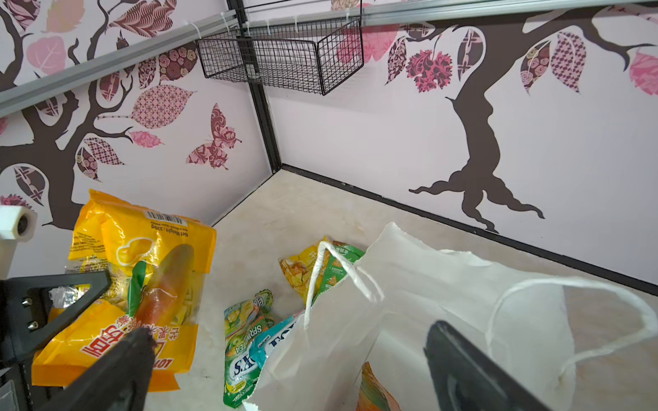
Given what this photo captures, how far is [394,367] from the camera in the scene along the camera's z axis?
47.0cm

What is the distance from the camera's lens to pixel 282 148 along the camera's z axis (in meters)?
0.937

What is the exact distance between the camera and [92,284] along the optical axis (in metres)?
0.256

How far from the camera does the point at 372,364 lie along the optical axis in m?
0.480

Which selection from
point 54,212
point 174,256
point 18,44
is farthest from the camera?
point 54,212

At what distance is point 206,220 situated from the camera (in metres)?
0.825

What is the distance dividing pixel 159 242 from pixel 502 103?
0.588 m

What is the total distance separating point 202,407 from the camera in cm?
46.2

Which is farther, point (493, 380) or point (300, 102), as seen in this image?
point (300, 102)

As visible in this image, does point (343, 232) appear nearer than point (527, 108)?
No

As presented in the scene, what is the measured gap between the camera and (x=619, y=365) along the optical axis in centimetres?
47.6

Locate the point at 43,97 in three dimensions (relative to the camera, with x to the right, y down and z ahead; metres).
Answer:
(-0.502, -0.176, 0.417)

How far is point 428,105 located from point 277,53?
1.275 feet

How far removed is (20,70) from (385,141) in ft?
2.432

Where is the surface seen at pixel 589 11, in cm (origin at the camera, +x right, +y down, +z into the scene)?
(35.1, -25.0, 41.9)

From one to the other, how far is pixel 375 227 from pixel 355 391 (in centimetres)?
33.7

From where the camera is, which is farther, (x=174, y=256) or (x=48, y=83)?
(x=48, y=83)

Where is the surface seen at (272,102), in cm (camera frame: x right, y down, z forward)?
(-17.7, -30.1, 83.9)

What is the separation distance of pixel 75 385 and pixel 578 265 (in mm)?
753

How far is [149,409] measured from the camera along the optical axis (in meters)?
0.463

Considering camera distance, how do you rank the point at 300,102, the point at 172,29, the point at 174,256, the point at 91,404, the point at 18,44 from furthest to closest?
the point at 300,102, the point at 172,29, the point at 18,44, the point at 174,256, the point at 91,404

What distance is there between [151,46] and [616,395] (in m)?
0.933

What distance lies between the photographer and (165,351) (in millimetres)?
266
